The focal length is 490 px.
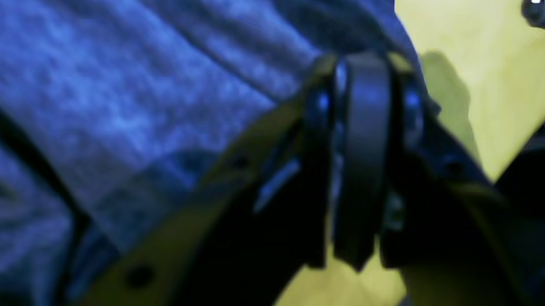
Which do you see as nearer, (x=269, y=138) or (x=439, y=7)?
(x=269, y=138)

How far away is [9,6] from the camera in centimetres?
17.5

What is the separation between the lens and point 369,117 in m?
0.090

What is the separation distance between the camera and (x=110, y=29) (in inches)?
7.52

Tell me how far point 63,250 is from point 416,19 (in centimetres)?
21.1

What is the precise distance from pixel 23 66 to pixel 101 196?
5.0 cm

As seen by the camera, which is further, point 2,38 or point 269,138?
point 2,38

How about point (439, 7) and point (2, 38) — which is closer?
point (2, 38)

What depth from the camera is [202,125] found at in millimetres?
208

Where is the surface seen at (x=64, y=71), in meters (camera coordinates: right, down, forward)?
(-0.070, -0.028, 0.182)

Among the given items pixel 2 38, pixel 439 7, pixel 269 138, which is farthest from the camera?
pixel 439 7

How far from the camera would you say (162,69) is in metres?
0.199

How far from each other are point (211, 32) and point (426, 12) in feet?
0.467

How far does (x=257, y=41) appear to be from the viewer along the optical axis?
21.3cm

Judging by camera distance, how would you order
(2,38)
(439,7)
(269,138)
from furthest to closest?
(439,7) > (2,38) > (269,138)

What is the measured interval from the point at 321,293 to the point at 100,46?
0.512ft

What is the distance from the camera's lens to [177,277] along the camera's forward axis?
2.59 inches

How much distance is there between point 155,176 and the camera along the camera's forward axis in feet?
0.642

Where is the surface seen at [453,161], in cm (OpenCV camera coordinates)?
(3.2, 0.2, 8.2)

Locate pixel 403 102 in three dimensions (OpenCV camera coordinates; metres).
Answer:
(0.025, -0.010, 0.090)

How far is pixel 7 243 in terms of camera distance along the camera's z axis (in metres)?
0.175

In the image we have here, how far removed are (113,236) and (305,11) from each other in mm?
126
